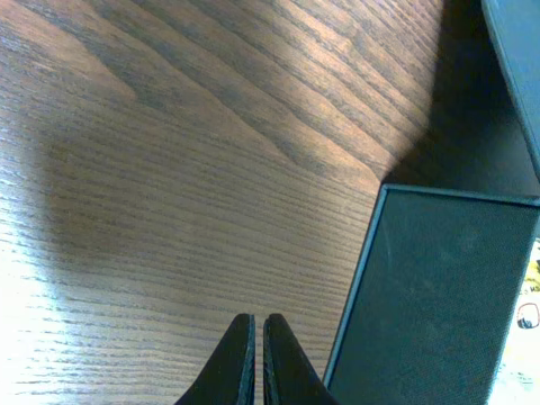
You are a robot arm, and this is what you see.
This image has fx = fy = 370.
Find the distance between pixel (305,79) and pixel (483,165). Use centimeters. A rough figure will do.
They're about 17 centimeters apart.

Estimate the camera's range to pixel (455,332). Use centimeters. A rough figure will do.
The camera is 16 centimeters from pixel (455,332).

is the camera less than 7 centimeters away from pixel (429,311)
No.

